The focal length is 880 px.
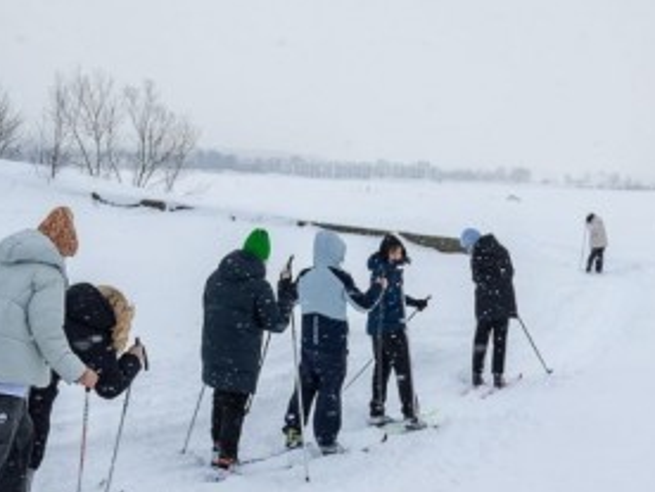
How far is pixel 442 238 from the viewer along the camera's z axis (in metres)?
24.4

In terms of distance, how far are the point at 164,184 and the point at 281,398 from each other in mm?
39219

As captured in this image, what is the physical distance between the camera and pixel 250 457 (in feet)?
23.6

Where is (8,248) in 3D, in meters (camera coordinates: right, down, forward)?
(-1.73, 0.01, 4.56)

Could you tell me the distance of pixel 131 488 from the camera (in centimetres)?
609

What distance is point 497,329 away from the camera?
396 inches

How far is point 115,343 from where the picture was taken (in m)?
5.64

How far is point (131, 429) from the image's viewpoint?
7.41 m

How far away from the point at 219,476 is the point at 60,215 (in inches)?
99.4

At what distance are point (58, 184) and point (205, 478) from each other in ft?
70.4

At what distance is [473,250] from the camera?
32.7ft

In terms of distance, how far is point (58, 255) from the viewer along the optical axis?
469 centimetres

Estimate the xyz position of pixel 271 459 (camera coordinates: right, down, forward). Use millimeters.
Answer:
(-458, 1708, 7008)

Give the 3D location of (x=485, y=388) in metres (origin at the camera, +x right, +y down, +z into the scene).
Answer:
(1.68, 1.56, 9.92)

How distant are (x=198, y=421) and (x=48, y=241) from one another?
3747 mm

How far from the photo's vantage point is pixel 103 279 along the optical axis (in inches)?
515
